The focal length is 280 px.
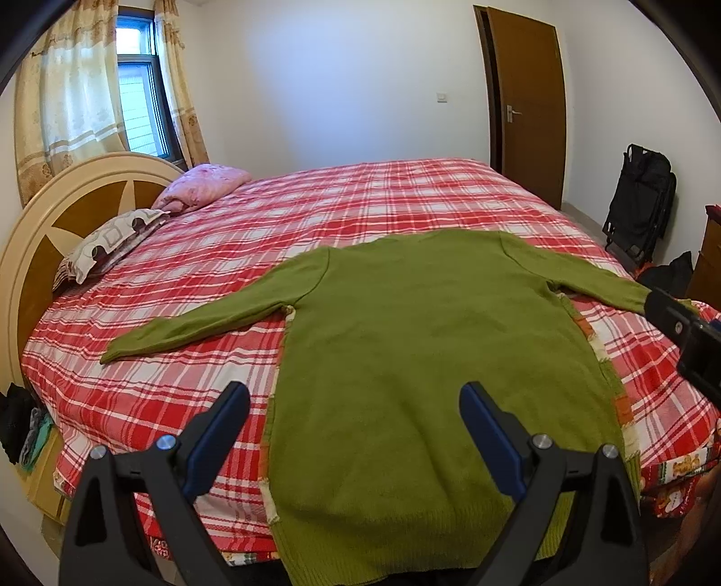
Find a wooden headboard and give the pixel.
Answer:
(50,226)

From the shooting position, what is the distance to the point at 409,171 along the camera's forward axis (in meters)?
1.086

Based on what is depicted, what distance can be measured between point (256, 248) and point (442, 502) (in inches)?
24.21

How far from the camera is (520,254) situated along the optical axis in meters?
0.416

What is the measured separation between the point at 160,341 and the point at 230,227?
532mm

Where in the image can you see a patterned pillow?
(108, 244)

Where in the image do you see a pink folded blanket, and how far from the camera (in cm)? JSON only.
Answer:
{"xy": [203, 185], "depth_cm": 123.1}

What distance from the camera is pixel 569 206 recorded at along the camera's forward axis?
2.067 meters

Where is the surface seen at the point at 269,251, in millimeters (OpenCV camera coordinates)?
(-187, -124, 593)

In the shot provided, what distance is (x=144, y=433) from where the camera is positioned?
0.746 feet

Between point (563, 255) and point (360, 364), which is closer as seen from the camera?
point (360, 364)

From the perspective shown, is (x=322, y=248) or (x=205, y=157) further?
(x=205, y=157)

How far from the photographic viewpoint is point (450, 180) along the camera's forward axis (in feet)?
2.901

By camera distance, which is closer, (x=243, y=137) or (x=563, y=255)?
(x=563, y=255)

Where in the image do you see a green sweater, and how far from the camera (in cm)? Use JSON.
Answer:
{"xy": [419, 343], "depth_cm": 30.5}

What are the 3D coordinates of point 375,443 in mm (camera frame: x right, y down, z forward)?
(21, 125, 228)

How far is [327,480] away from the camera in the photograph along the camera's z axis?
208 mm

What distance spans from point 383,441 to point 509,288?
0.922 feet

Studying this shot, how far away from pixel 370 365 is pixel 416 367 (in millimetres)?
50

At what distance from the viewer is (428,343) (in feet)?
0.995

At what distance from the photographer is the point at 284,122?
196.0 centimetres

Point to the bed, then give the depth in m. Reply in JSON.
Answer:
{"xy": [361, 199], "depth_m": 0.778}
